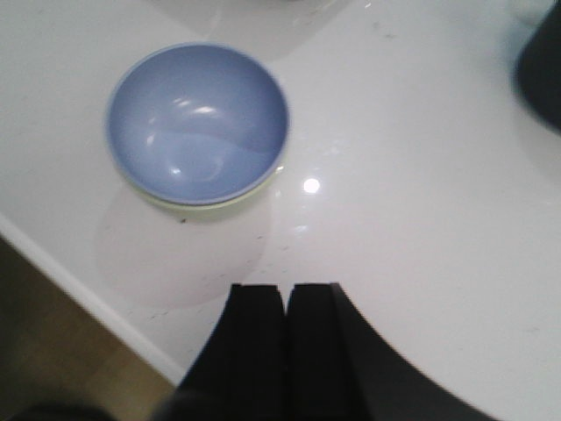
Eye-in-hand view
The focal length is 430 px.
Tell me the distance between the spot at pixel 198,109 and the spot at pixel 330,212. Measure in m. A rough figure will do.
Roughly 0.15 m.

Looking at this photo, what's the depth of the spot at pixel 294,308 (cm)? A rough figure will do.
Roughly 10 cm.

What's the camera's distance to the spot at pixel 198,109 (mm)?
Roughly 377 mm.

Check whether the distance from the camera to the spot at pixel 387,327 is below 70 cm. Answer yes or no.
Yes.

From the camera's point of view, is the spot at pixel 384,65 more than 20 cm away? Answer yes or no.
Yes.

